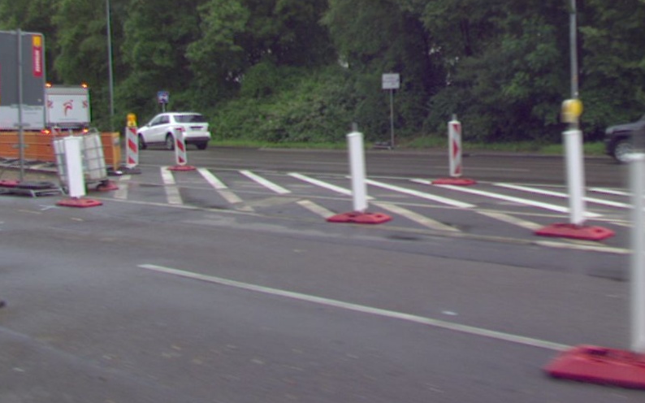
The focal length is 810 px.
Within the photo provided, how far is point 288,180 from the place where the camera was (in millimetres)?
20268

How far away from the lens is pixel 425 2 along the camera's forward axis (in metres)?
32.1

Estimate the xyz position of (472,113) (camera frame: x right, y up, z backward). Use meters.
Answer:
(5.83, 3.31, -30.97)

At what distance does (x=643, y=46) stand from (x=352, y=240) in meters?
18.2

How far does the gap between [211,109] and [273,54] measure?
4.76 meters

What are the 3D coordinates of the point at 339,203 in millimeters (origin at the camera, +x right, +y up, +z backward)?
(326, -20, -14396)

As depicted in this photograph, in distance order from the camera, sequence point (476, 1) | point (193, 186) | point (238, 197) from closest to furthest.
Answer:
point (238, 197) → point (193, 186) → point (476, 1)

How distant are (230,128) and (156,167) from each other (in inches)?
798

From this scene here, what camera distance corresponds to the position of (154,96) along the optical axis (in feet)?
168

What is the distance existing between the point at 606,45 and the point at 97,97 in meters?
42.4

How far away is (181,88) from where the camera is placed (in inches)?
2031

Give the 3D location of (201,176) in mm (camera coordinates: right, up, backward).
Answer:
(-3306, 704, -23016)

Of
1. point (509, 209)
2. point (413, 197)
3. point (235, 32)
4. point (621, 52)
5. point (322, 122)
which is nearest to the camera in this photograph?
point (509, 209)

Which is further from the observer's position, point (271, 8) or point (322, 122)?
point (271, 8)

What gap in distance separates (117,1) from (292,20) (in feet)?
42.4

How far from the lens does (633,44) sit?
81.5 ft

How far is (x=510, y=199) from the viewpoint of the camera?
1356cm

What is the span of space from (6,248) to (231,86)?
127 ft

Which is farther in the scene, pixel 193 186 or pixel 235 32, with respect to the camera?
pixel 235 32

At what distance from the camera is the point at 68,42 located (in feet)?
201

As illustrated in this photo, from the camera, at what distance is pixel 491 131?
29.8 metres

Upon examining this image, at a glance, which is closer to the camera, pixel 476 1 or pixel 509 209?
pixel 509 209

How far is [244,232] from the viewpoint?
11.4 metres
